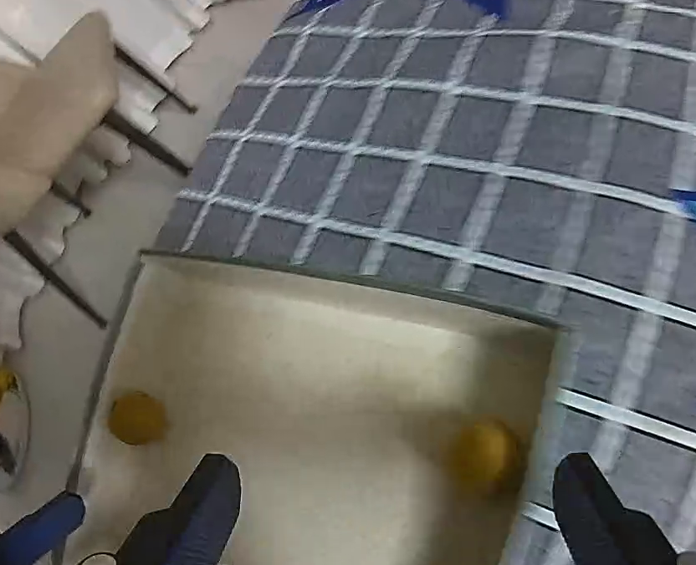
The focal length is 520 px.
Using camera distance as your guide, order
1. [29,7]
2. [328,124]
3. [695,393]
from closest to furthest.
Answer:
[695,393] < [328,124] < [29,7]

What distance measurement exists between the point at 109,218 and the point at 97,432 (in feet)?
4.155

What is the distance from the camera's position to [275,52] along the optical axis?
0.321 m

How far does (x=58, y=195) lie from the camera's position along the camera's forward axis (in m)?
1.330

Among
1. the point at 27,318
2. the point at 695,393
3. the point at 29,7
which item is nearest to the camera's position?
the point at 695,393

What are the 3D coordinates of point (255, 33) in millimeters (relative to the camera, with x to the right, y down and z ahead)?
(-279, -727, 1360)

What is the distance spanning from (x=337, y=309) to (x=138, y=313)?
10.9cm

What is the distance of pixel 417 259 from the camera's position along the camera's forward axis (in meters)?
0.219

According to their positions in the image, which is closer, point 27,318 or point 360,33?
point 360,33

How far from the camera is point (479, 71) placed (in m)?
0.242

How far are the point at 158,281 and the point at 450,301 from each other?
0.540 ft

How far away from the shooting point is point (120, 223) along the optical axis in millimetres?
1308

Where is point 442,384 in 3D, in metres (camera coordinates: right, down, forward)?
(0.036, 0.039, 0.191)

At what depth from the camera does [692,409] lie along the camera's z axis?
147 mm

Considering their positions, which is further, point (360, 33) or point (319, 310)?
point (360, 33)

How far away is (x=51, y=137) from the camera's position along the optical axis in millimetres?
782

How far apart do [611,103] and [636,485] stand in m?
0.164

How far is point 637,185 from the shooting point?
0.185 meters

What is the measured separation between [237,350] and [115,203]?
4.278ft

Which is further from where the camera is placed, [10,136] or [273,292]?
[10,136]

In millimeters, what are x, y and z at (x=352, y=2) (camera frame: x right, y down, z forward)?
(-1, -187, 308)

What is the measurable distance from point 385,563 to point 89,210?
1.510 meters

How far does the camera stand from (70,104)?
795mm
